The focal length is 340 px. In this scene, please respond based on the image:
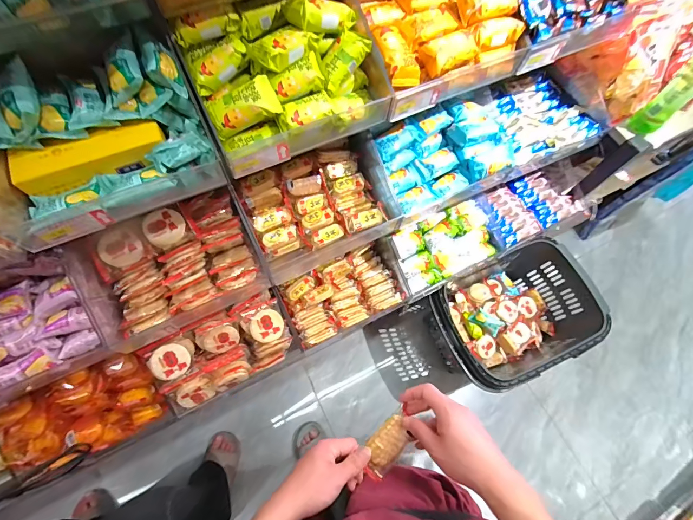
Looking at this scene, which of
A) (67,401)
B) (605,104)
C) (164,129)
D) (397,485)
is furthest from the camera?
(605,104)

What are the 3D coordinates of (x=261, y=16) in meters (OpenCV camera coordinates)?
(-0.137, -0.394, 0.555)

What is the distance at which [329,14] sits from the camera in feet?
1.80

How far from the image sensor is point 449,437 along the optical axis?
420 mm

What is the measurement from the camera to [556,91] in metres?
0.93

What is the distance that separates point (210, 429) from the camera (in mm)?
1292

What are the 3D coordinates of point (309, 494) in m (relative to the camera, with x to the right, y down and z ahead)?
(-0.045, 0.288, 0.421)

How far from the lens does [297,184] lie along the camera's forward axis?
78.1 centimetres

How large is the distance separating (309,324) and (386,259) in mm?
267

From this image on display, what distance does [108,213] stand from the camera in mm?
512

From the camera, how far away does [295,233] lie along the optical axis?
77.5 cm

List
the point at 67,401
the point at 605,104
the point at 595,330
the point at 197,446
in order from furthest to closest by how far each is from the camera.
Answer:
the point at 197,446
the point at 595,330
the point at 605,104
the point at 67,401

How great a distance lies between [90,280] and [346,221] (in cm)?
52.8

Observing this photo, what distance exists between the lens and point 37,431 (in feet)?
2.25

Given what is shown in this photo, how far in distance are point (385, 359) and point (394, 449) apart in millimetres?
996

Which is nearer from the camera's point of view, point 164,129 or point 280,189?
point 164,129

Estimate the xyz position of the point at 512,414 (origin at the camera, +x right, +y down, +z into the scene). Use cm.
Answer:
(67.5, 62.8, 139.4)

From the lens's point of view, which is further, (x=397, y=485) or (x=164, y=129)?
(x=164, y=129)

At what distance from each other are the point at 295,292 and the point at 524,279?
970mm

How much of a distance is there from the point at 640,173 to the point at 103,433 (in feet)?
5.93

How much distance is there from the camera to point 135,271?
2.242 feet

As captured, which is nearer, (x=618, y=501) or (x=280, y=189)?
(x=280, y=189)

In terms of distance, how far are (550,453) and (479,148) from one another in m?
1.25
